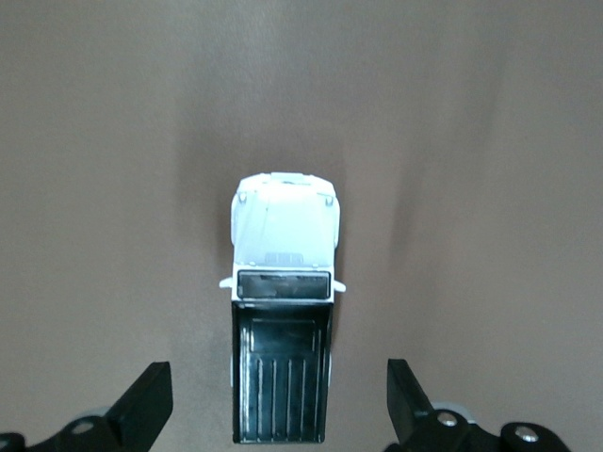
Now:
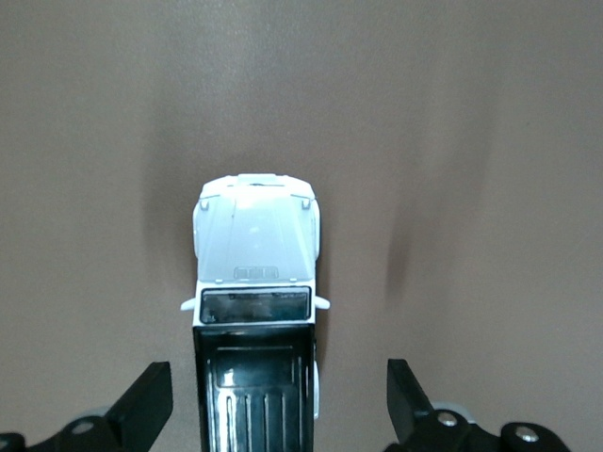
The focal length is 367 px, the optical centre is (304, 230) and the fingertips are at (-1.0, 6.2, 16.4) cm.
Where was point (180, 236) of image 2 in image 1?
[213, 221]
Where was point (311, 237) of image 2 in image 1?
[332, 230]
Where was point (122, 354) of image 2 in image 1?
[159, 326]
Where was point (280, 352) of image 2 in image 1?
[303, 325]
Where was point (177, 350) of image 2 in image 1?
[206, 324]
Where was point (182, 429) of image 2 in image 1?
[207, 394]
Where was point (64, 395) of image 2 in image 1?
[107, 361]
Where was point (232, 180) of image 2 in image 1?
[266, 177]
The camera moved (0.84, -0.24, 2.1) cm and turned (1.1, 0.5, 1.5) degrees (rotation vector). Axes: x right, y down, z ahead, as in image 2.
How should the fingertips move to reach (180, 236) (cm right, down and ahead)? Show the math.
Same point in image 1: (213, 221)
Lens distortion: small
With the camera's turn undone = (213, 221) rotated by (-1.1, -0.5, -1.5) degrees = (210, 230)
Parallax in x = 210 − 180 = 30 px
Pixels from centre = 210 − 304 = -94 px
Depth = (focal length × move right − pixels from centre × move ahead) / parallax = (367 × 0.84 − (-94) × 2.1) / 30 = (308.28 − (-197.4)) / 30 = 505.68 / 30 = 16.9 cm
Right of the camera = (x − centre x) × depth / focal length = (180 − 304) × 16.9 / 367 = -5.7 cm
Down from the camera = (y − centre y) × depth / focal length = (236 − 230) × 16.9 / 367 = 0.3 cm
Offset = (right, down, depth) − fingertips = (-5.7, 0.3, 16.9) − (-1.0, 6.2, 16.4) = (-4.7, -5.9, 0.5) cm
Is that point where the fingertips would close? no
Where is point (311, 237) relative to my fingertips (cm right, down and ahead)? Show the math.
Same point in image 1: (332, 230)
Lens distortion: small
With the camera's turn undone = (332, 230) rotated by (-1.1, -0.5, -1.5) degrees = (329, 236)
Parallax in x = 329 − 311 = 18 px
Pixels from centre = 329 − 304 = 25 px
Depth = (focal length × move right − pixels from centre × move ahead) / parallax = (367 × 0.84 − 25 × 2.1) / 18 = (308.28 − 52.5) / 18 = 255.78 / 18 = 14.2 cm
Right of the camera = (x − centre x) × depth / focal length = (311 − 304) × 14.2 / 367 = 0.3 cm
Down from the camera = (y − centre y) × depth / focal length = (237 − 230) × 14.2 / 367 = 0.3 cm
Offset = (right, down, depth) − fingertips = (0.3, 0.3, 14.2) − (-1.0, 6.2, 16.4) = (1.3, -5.9, -2.2) cm
Is that point where the fingertips would close? no
